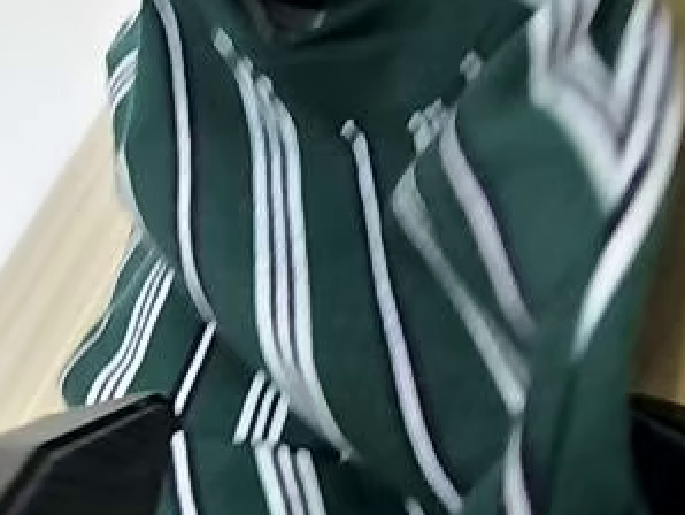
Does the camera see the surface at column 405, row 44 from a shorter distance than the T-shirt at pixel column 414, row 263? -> no
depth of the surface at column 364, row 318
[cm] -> That's 11.4 centimetres.
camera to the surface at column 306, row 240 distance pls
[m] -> Depth: 0.129 metres.
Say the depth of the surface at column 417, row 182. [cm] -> 12.0 centimetres from the camera.
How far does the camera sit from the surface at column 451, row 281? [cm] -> About 11.1 centimetres.
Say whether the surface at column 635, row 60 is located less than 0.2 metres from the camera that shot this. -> yes
